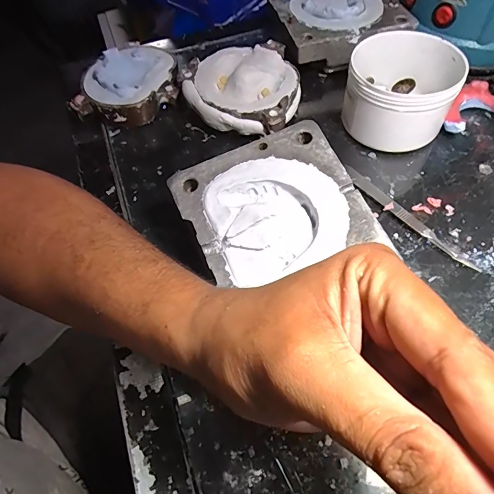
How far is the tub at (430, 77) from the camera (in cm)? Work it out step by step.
Opposite edges: (346, 82), (465, 81)
Real size ≈ 10.5 cm
Size in pixels = sqrt((465 - 346)^2 + (82 - 81)^2) = 119 px
Focal length ≈ 370 px
Depth = focal length * real size / size in pixels = 370 * 10.5 / 119 = 32.6 cm
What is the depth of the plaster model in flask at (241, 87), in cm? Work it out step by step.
Opposite edges: (182, 87), (300, 87)
Real size ≈ 11.5 cm
Size in pixels = 300 - 182 = 118 px
Depth = focal length * real size / size in pixels = 370 * 11.5 / 118 = 36.1 cm
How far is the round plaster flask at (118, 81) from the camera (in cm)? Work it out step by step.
Opposite edges: (81, 88), (179, 89)
Real size ≈ 10.0 cm
Size in pixels = sqrt((179 - 81)^2 + (89 - 88)^2) = 98 px
Depth = focal length * real size / size in pixels = 370 * 10.0 / 98 = 37.8 cm
